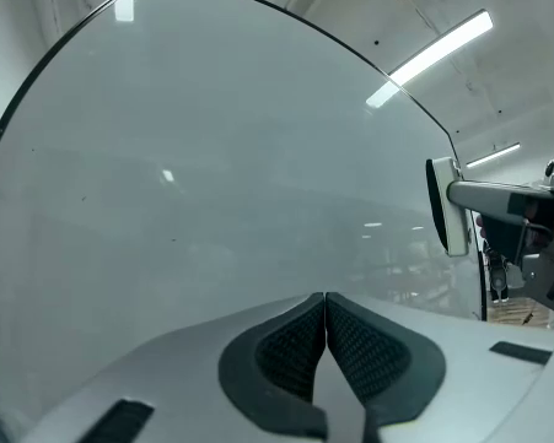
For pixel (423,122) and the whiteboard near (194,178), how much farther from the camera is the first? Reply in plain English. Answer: Relative to the whiteboard near (194,178), pixel (423,122) is further back by 26.8cm.
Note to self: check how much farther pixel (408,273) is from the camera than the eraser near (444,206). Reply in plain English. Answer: The depth of pixel (408,273) exceeds that of the eraser near (444,206) by 12.7cm.
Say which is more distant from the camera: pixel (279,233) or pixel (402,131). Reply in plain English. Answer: Comparing how far pixel (279,233) and pixel (402,131) are from the camera, the farther is pixel (402,131).
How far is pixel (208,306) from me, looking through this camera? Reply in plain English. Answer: The z-distance from the camera to pixel (208,306) is 16.4cm.
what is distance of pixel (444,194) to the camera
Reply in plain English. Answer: From where the picture was taken, pixel (444,194) is about 14.0cm away.
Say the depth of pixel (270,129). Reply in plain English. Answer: The camera sees pixel (270,129) at a depth of 21.9cm.
